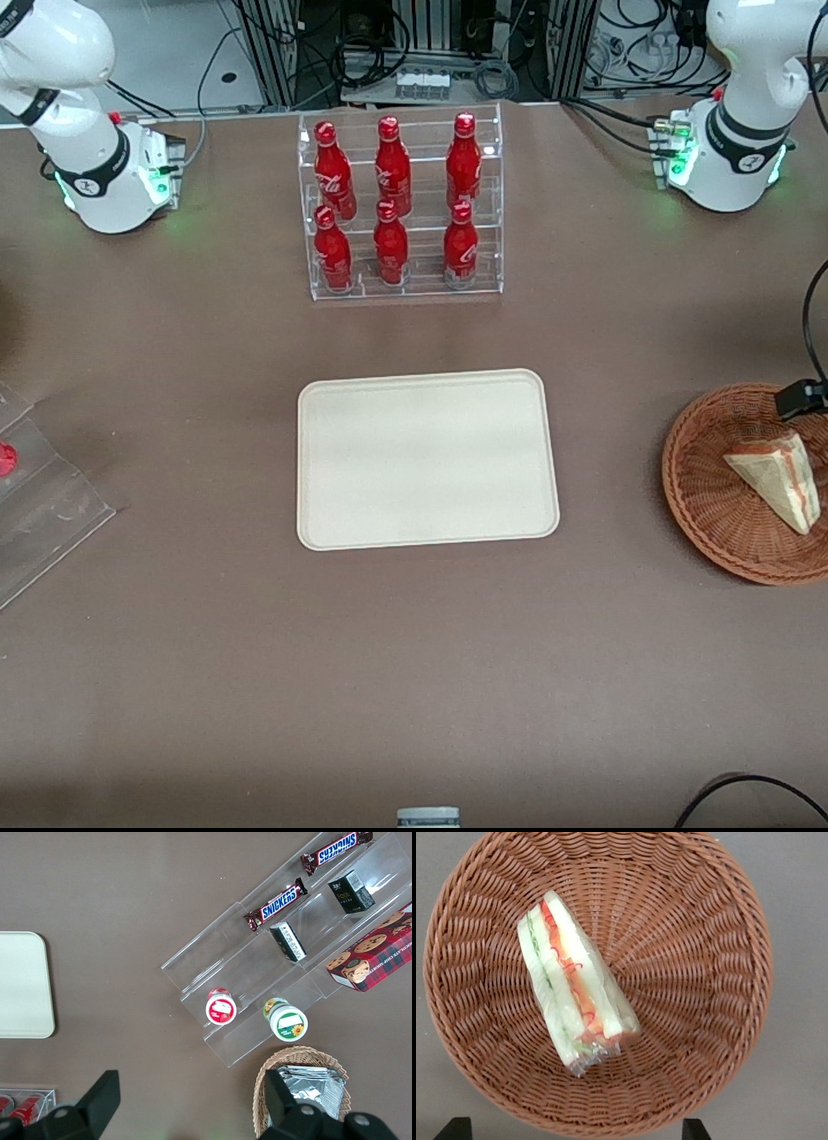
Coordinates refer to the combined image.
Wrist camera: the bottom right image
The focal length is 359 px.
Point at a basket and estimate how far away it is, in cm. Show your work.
Position in the image: (475, 884)
Edges: (423, 967), (771, 967)
Apparent size = 771 - 423 = 348 px
Real size: about 28.8 cm
Depth = focal length * real size / apparent size = 359 * 28.8 / 348 = 29.7 cm
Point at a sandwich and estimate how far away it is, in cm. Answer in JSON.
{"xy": [575, 988], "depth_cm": 25.0}
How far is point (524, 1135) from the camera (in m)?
0.402
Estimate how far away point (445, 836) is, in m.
0.322
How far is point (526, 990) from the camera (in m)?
0.345
